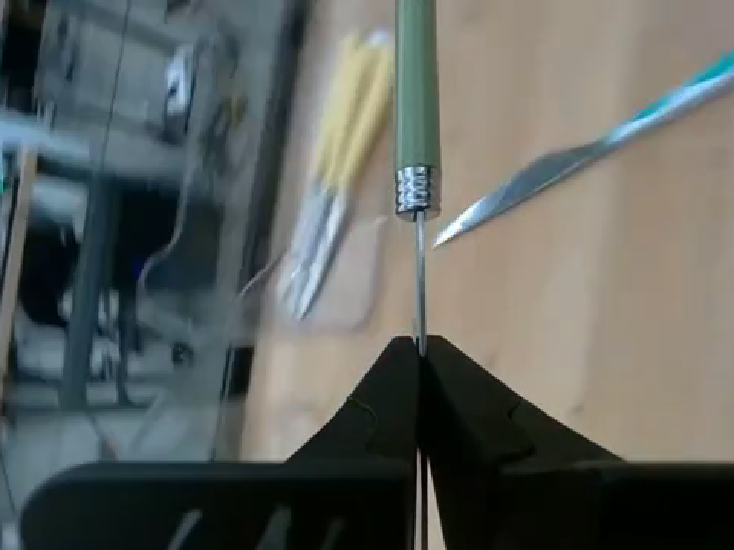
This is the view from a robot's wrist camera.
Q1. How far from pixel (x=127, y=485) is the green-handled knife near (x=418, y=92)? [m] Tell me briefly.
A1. About 0.09 meters apart.

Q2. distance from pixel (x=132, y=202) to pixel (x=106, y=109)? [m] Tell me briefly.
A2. Best guess: 0.65 meters.

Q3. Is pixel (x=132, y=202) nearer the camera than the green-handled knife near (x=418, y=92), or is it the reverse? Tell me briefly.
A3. It's the green-handled knife near (x=418, y=92).

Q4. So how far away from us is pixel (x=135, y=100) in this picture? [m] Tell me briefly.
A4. 2.64 meters.

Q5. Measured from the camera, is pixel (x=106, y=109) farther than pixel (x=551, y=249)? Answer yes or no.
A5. Yes.

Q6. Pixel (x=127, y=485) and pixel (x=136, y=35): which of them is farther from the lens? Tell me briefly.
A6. That would be pixel (x=136, y=35).

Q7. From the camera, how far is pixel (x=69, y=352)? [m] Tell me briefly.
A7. That's 2.34 meters.

